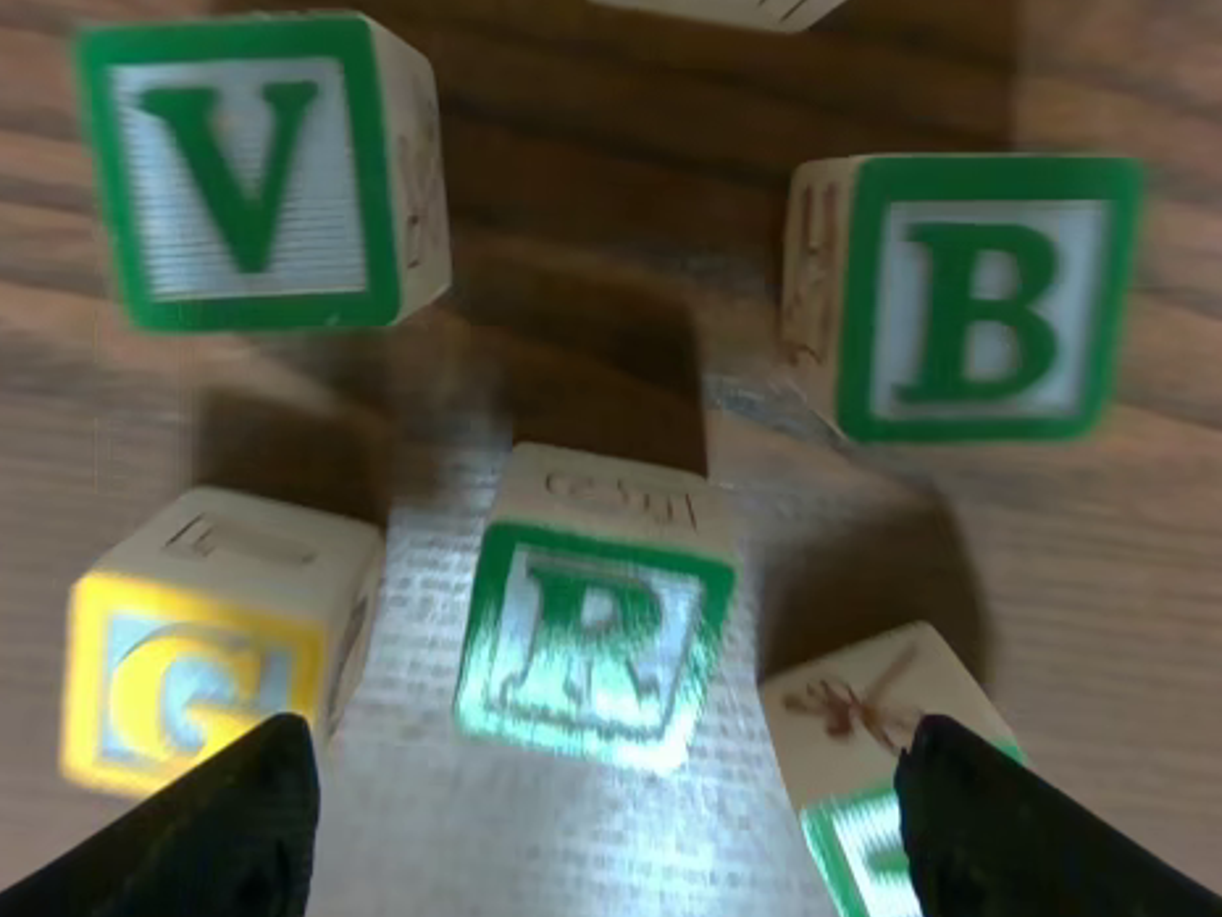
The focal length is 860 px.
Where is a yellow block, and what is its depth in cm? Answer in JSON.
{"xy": [190, 663], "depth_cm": 10.2}
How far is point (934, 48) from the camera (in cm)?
11.0
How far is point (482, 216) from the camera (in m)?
0.116
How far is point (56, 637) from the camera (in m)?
0.136
